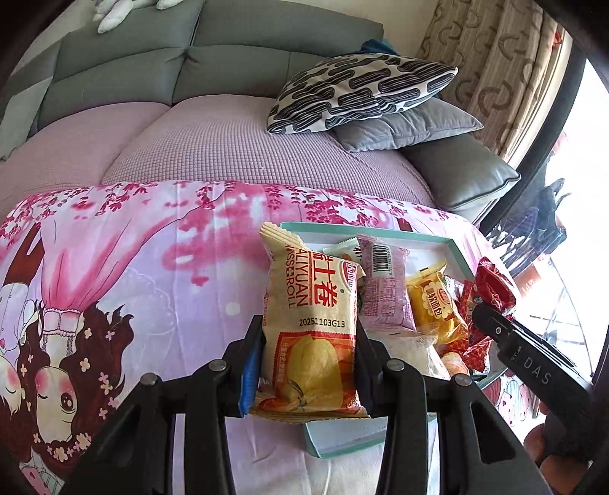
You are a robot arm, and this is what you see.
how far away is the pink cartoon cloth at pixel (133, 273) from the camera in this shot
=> 7.8 inches
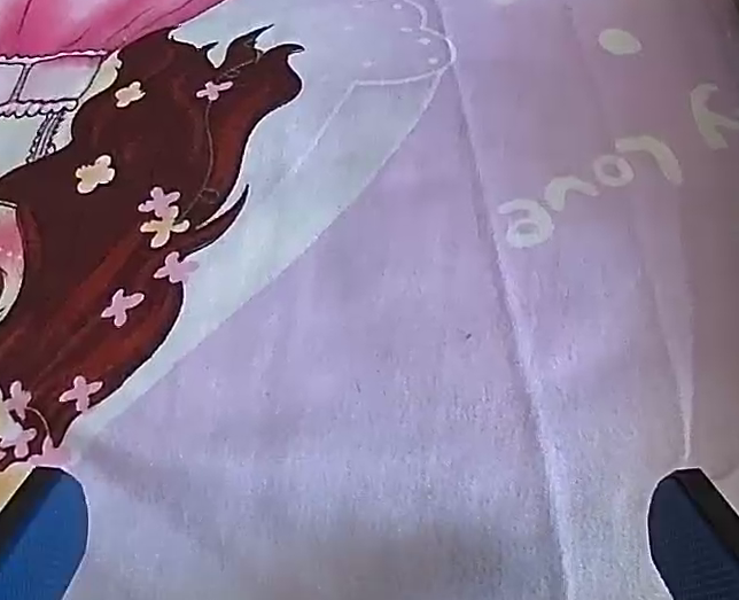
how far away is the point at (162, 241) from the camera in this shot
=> 7.0 inches
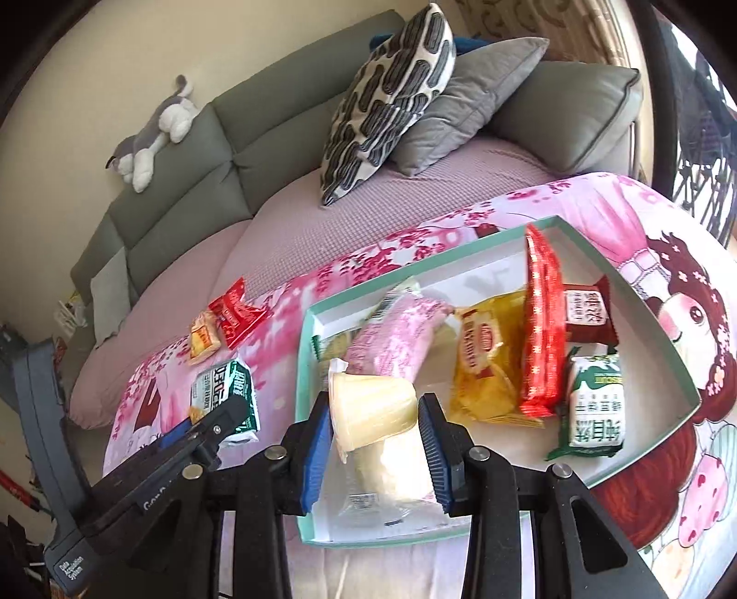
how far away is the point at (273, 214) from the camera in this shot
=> 25.0 inches
